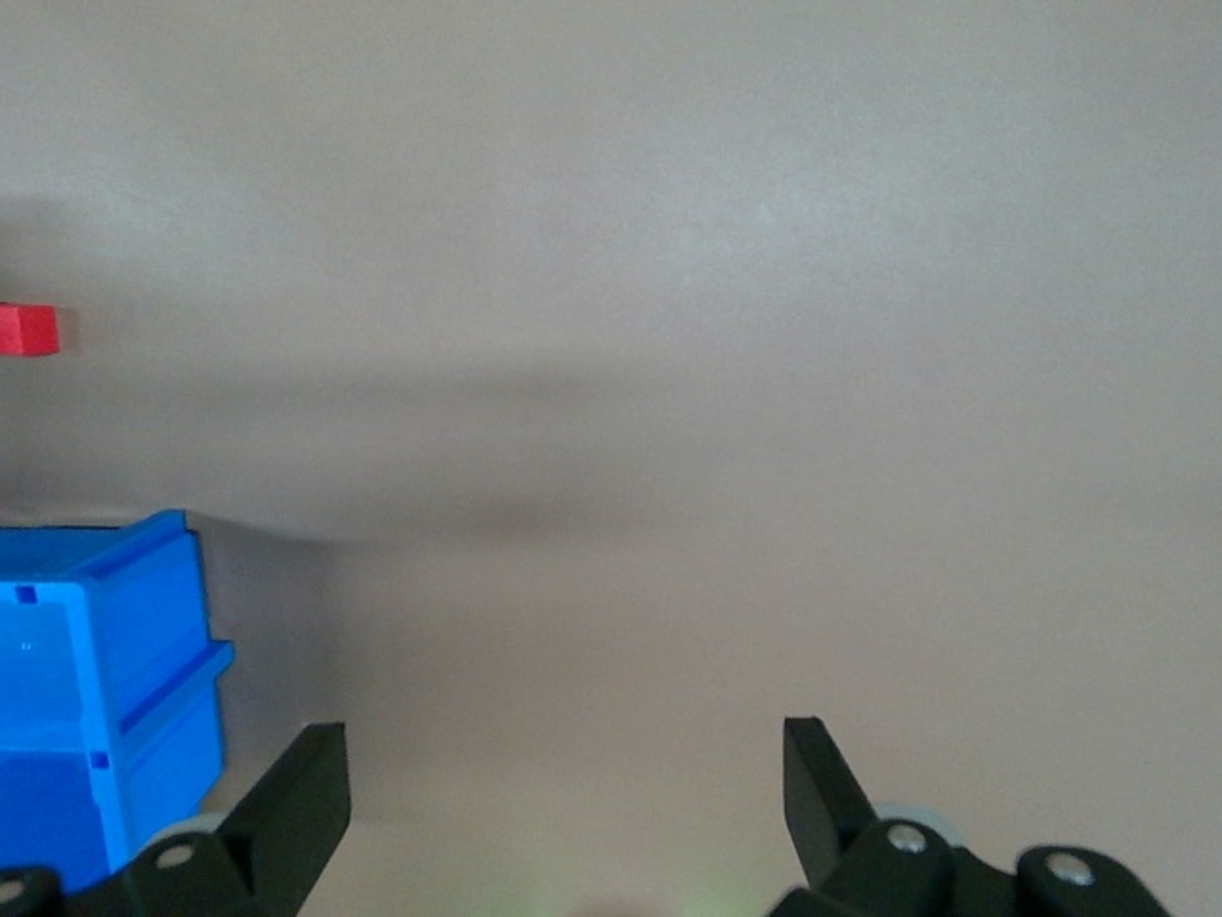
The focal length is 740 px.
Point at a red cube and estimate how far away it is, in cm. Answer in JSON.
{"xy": [29, 331], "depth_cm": 53.7}
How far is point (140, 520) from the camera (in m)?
0.60
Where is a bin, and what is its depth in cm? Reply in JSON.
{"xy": [96, 688], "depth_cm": 46.8}
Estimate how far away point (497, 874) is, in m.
0.67
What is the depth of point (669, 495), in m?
0.57
